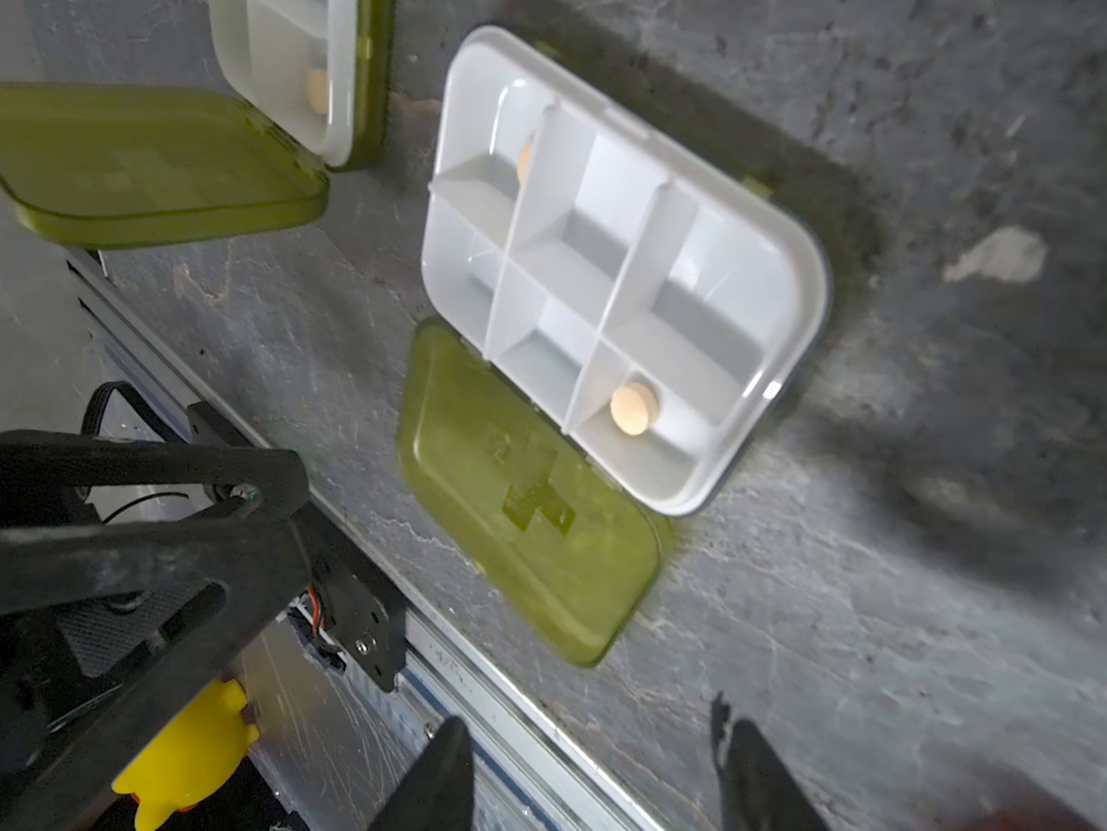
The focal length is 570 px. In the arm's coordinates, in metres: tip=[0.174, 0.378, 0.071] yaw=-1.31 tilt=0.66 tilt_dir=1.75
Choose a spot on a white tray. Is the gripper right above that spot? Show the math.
White tray: at (693, 318)
Where the gripper would land: (761, 559)
Error right in the picture: about -0.020 m
Error up in the picture: about 0.053 m
Picture right, in the arm's axes = (cos(yaw), sin(yaw)) = (cos(-1.31), sin(-1.31)) = (0.258, -0.966)
Picture up, in the arm's axes = (-sin(yaw), cos(yaw)) = (0.966, 0.258)
Move = error right * picture right + error up * picture up = -0.020 * (0.258, -0.966) + 0.053 * (0.966, 0.258) = (0.046, 0.033) m
Goal = tip + move = (0.174, 0.378) + (0.046, 0.033) = (0.220, 0.411) m
Distance to move = sqrt(0.046^2 + 0.033^2) = 0.057 m
Lined up (within 0.02 m)? 0.057 >= 0.02, so no
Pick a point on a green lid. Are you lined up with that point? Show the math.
Green lid: at (568, 546)
Where the gripper would land: (761, 559)
Error right in the picture: about -0.058 m
Error up in the picture: about -0.020 m, after correcting for the viewing angle (in raw pixels, the point is above the landing spot)
Picture right, in the arm's axes = (cos(yaw), sin(yaw)) = (cos(-1.31), sin(-1.31)) = (0.258, -0.966)
Picture up, in the arm's axes = (-sin(yaw), cos(yaw)) = (0.966, 0.258)
Move = error right * picture right + error up * picture up = -0.058 * (0.258, -0.966) + (-0.020) * (0.966, 0.258) = (-0.034, 0.051) m
Goal = tip + move = (0.174, 0.378) + (-0.034, 0.051) = (0.140, 0.429) m
Distance to move = sqrt((-0.034)^2 + 0.051^2) = 0.061 m
Lined up (within 0.02 m)? 0.061 >= 0.02, so no
